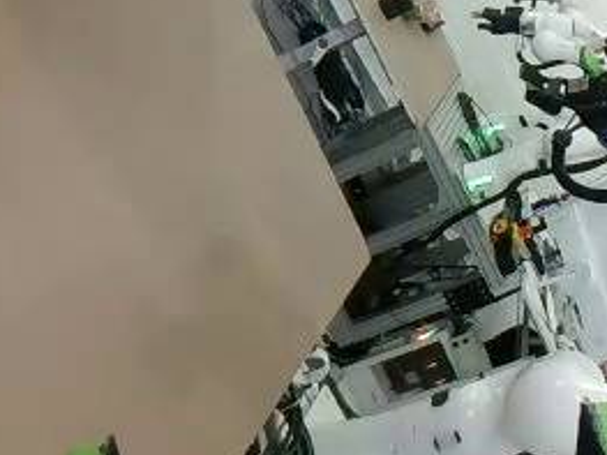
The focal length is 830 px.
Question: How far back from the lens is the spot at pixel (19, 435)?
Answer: 51.6cm

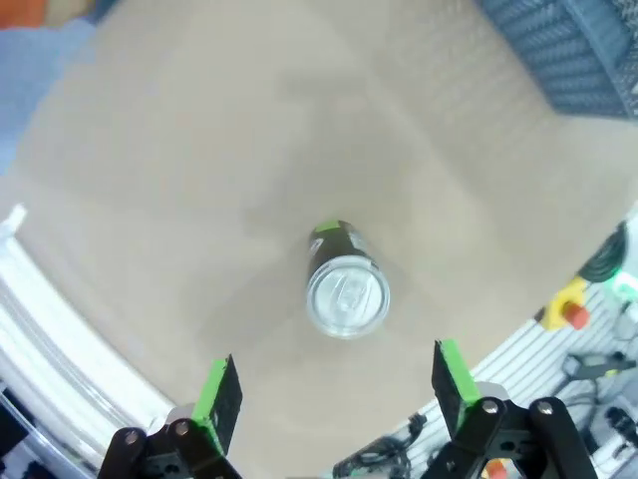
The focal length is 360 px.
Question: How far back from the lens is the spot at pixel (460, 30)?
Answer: 30.6cm

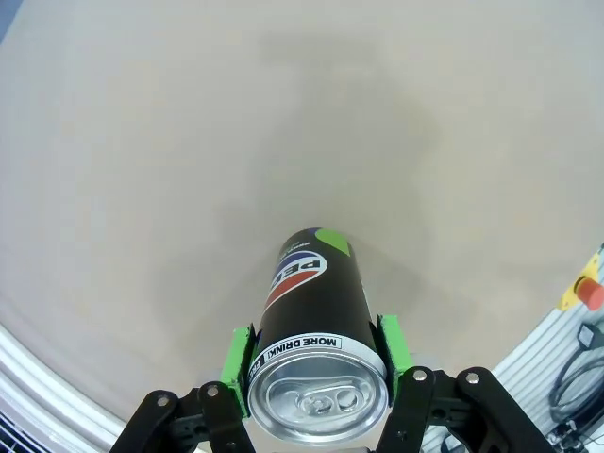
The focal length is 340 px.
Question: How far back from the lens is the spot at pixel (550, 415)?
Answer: 55.5cm

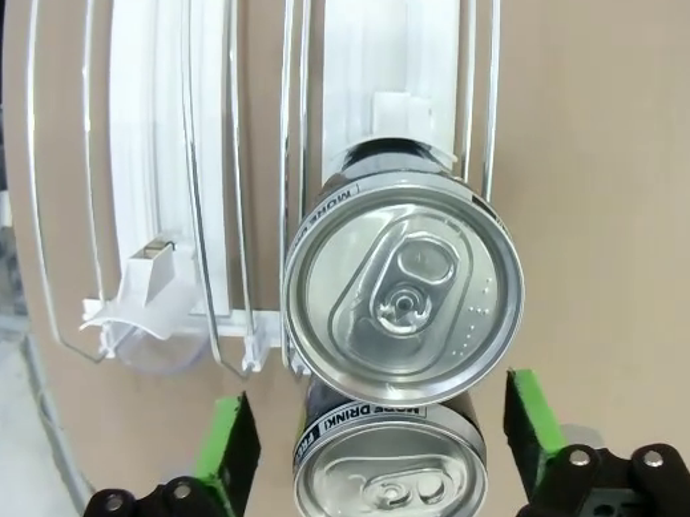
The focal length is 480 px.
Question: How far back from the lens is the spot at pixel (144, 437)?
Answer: 30.5cm

